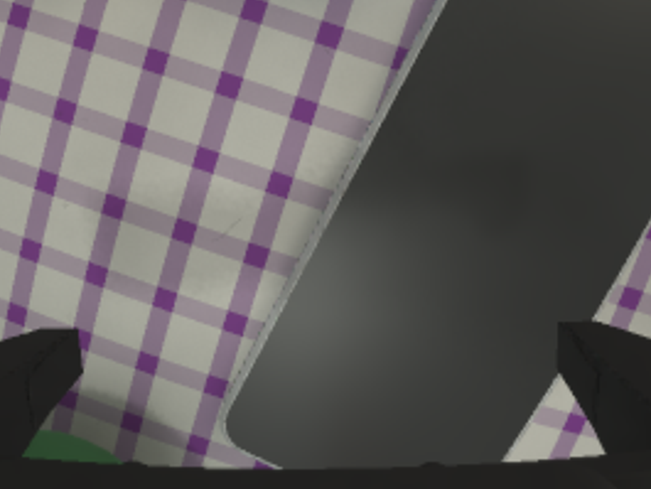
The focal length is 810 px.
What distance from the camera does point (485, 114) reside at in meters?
0.192

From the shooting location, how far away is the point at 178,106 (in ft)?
0.666

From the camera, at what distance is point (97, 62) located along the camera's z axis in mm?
201

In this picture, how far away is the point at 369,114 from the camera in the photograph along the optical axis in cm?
20.2

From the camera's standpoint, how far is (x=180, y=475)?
8.6 cm

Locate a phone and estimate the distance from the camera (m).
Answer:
(480, 212), 0.199 m

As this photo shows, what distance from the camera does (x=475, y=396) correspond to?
21.2cm
